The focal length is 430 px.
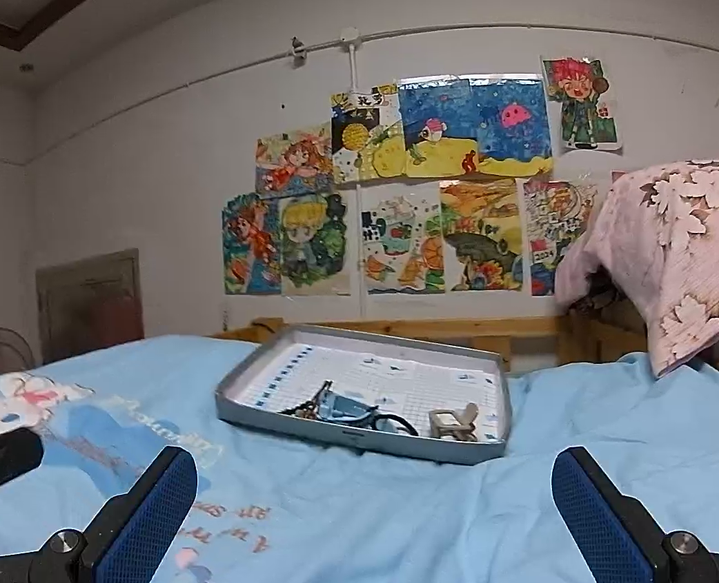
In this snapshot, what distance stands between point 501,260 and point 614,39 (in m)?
0.991

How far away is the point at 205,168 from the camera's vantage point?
5.276 ft

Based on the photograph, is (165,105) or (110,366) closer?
(110,366)

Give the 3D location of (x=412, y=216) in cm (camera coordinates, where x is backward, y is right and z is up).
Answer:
(-139.4, 17.6, 25.0)

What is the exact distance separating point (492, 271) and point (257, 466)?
3.590 feet

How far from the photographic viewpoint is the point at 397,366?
2.144 feet

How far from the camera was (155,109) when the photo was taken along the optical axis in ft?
5.535

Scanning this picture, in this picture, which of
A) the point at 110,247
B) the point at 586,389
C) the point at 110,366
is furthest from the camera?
the point at 110,247

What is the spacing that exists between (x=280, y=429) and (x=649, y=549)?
1.499ft

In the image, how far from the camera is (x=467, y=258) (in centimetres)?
135.1

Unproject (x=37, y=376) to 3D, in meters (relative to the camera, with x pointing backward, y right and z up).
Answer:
(-0.529, -0.519, -0.122)

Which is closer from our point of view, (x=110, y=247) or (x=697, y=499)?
(x=697, y=499)

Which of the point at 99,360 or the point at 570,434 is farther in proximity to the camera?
the point at 99,360

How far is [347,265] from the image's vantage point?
4.789 feet

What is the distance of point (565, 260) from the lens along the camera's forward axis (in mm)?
1157

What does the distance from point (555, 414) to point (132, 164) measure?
77.31 inches

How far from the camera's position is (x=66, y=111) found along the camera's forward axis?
74.84 inches

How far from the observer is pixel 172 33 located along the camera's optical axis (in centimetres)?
166.6

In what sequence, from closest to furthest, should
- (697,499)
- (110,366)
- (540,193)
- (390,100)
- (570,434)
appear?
(697,499) → (570,434) → (110,366) → (540,193) → (390,100)

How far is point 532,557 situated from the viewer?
0.227 m

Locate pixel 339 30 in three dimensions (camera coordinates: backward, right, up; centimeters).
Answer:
(-144.0, -8.2, 102.7)

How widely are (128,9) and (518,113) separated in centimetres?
187.4

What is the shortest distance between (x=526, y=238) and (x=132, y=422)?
122.6 centimetres
